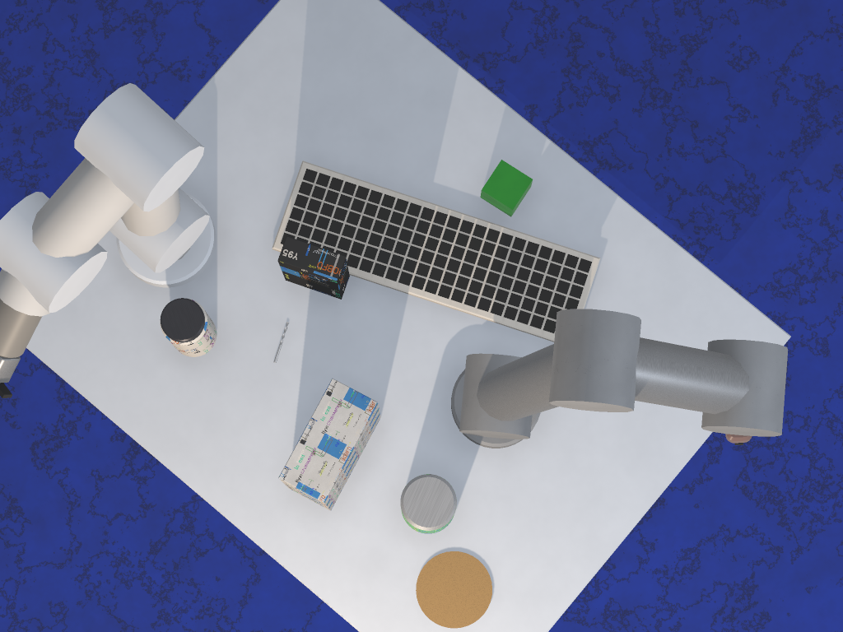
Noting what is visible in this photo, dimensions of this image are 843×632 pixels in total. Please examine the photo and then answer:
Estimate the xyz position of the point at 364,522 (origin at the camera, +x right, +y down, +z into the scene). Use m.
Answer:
(-0.078, 0.281, 2.835)

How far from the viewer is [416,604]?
9.249ft

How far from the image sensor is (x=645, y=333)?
2872 mm

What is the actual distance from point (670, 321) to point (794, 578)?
3.178ft

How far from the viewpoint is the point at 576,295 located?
2862mm

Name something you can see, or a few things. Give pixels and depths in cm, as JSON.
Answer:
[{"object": "jar", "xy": [188, 327], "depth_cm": 271.9}, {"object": "coaster", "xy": [454, 589], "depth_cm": 281.8}]

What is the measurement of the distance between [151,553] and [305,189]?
103.9 centimetres

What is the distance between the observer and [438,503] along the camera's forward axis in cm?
272.9

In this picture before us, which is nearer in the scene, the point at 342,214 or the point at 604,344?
the point at 604,344

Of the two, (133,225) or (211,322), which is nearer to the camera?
(133,225)

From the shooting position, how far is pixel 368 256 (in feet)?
9.415

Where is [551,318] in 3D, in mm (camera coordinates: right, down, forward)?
(179, 4, 2861)

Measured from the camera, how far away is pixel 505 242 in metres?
2.873

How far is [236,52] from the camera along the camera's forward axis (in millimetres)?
2928

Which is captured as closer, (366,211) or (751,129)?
(366,211)

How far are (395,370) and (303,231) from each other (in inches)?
9.06

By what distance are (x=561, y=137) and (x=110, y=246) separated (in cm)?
114.9

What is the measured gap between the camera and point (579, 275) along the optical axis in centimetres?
286.6
